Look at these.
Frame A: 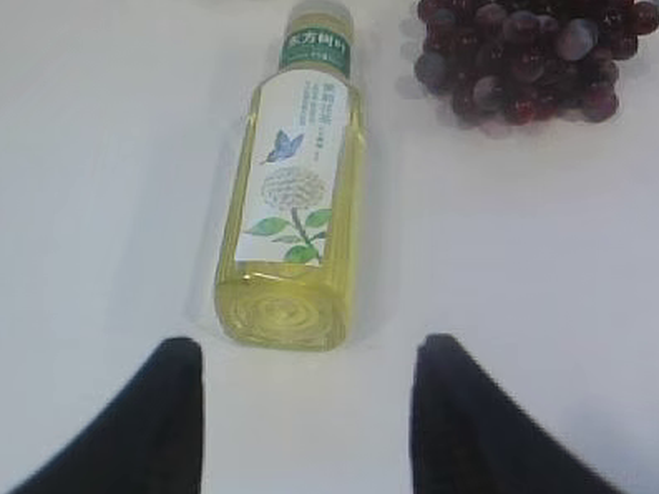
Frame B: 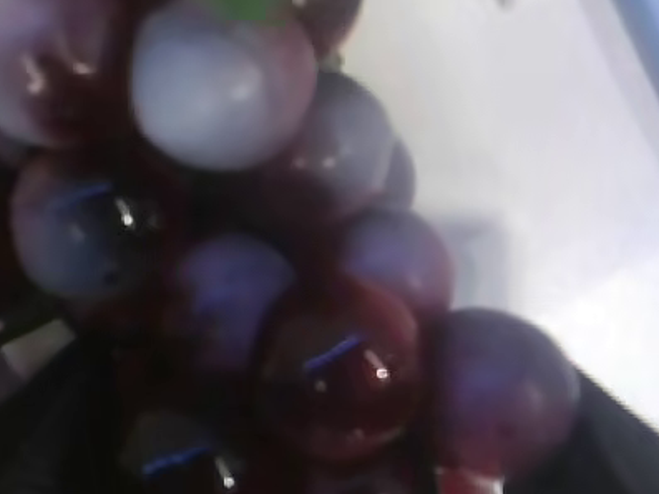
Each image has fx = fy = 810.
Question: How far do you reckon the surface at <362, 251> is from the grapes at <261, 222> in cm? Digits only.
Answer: 1.1

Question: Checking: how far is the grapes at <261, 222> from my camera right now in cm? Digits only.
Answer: 8.9

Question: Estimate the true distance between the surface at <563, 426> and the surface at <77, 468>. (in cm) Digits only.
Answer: 5.6

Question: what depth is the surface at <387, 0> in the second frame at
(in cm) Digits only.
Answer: 12.8

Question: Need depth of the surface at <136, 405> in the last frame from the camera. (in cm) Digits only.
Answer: 9.1

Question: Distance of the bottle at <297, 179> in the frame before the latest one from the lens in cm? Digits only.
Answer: 36.9

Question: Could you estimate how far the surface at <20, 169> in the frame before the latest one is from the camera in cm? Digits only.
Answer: 44.7

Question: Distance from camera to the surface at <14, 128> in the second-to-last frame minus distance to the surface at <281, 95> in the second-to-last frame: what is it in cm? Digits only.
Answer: 6.3

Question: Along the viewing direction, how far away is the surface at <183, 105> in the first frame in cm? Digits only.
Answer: 47.8

